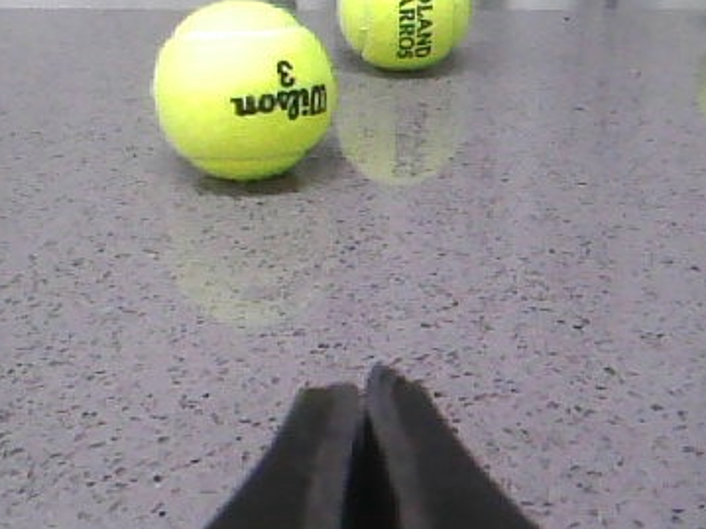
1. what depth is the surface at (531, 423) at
244 mm
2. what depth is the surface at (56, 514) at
217 mm
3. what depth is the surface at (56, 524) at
214 mm
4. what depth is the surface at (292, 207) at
358 mm
